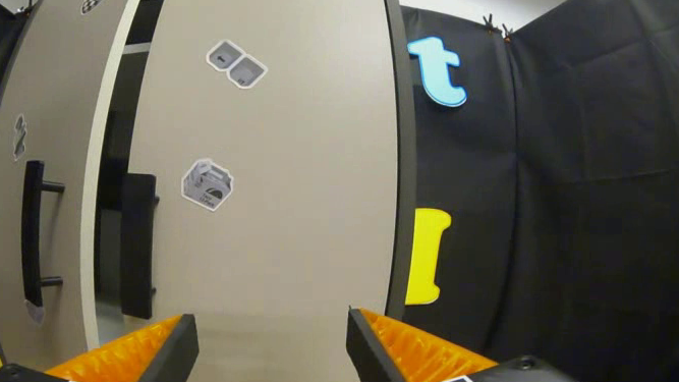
Compute the depth of pixel (224, 248) in camera coordinates. Tell me briefly.
Pixel (224, 248) sits about 9.9 in away.
Measure how far pixel (228, 326) and pixel (187, 166) are from each other. Tell me briefly.
Roughly 6.5 in in a straight line.
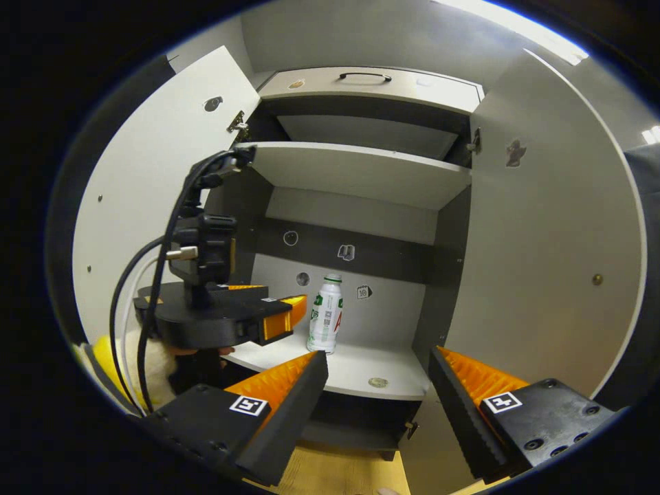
Compute the depth of pixel (269, 179) in camera coordinates. Tell me briefly.
Pixel (269, 179) sits about 23.2 in away.
Measure how far pixel (249, 183) and pixel (234, 207) are from each other. Tell me briefly.
Roughly 3.4 in in a straight line.
